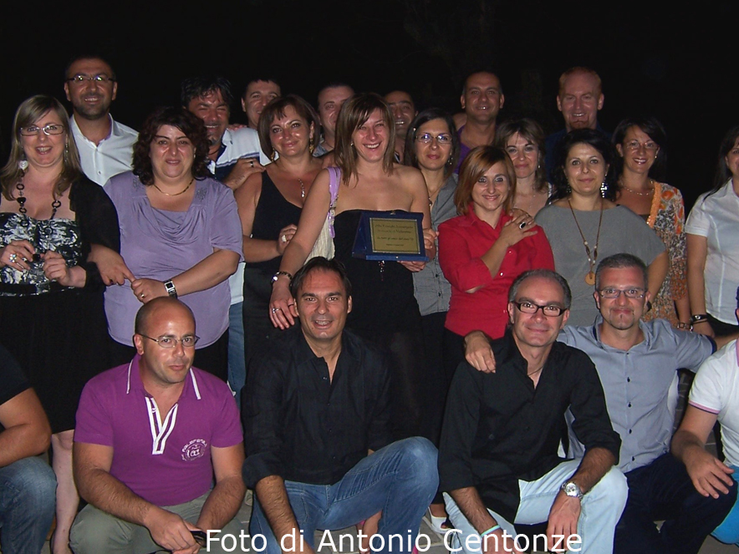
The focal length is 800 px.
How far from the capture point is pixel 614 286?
385 cm

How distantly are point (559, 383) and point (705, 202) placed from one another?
6.15 feet

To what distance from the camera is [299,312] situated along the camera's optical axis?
363 cm

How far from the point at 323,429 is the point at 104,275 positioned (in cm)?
126

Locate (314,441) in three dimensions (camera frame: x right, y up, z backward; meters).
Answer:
(-0.25, -0.74, -3.62)

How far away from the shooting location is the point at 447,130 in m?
4.54

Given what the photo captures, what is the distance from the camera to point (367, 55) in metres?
19.0

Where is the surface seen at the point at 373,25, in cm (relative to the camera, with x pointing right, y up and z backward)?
(9, 602, -1901)

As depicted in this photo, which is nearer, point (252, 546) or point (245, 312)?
point (252, 546)

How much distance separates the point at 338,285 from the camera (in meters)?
3.60

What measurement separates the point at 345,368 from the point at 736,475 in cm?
196

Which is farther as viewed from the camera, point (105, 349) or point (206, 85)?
point (206, 85)

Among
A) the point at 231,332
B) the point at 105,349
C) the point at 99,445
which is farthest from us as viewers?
the point at 231,332

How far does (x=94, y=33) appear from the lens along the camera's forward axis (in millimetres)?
14479

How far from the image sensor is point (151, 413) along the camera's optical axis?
11.0 feet

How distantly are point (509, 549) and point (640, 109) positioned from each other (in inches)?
733

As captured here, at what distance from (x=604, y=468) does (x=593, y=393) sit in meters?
0.34

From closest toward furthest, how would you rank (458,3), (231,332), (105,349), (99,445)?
(99,445) < (105,349) < (231,332) < (458,3)

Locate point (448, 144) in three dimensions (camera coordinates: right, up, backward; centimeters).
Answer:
(45, 75, -453)

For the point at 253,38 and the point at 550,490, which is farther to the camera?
the point at 253,38

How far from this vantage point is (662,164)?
5.03 metres

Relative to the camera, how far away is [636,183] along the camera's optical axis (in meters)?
4.84

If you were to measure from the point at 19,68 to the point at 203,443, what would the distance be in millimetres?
10847
